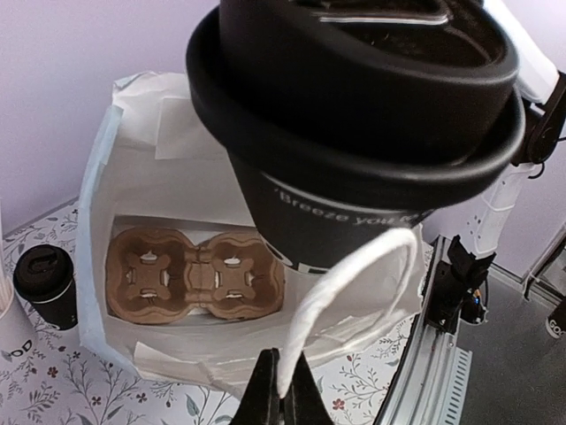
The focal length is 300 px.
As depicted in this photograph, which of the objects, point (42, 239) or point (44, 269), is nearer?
point (44, 269)

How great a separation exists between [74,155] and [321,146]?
688 millimetres

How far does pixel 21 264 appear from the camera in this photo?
0.281 metres

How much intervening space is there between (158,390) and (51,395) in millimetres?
153

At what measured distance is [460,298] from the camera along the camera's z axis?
500 mm

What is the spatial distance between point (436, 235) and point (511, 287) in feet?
0.836

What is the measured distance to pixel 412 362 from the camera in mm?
417

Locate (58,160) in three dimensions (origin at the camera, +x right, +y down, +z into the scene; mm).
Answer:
(-470, -101, 516)

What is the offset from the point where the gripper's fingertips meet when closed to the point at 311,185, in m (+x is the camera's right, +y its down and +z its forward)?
(0.005, -0.056, -0.043)

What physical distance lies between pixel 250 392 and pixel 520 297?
814 mm

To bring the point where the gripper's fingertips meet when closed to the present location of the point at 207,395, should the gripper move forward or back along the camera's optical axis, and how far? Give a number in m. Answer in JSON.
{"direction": "forward", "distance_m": 0.237}

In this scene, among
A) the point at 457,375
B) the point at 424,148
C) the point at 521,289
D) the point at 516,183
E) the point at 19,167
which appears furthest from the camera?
the point at 521,289

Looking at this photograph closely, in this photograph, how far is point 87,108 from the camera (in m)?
0.528

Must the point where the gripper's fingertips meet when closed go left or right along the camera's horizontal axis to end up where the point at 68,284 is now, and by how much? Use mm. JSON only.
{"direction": "left", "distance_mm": 263}

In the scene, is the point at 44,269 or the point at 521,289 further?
the point at 521,289

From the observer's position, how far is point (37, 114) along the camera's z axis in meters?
0.430

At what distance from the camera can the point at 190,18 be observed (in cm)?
63.6

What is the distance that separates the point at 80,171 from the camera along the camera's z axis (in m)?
0.580

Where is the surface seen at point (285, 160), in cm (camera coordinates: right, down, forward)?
(0.1, -0.8, 4.9)

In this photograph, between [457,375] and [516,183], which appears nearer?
[516,183]

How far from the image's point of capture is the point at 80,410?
0.263 meters

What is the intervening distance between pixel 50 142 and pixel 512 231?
3.498 feet

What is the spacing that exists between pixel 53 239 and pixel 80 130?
0.778 feet

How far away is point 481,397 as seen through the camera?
35.9 cm

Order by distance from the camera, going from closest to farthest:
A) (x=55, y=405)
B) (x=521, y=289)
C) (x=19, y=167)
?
(x=55, y=405)
(x=19, y=167)
(x=521, y=289)

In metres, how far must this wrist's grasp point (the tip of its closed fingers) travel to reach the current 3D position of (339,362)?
0.367

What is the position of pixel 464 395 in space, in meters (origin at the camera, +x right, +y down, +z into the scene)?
(0.301, 0.305, 0.364)
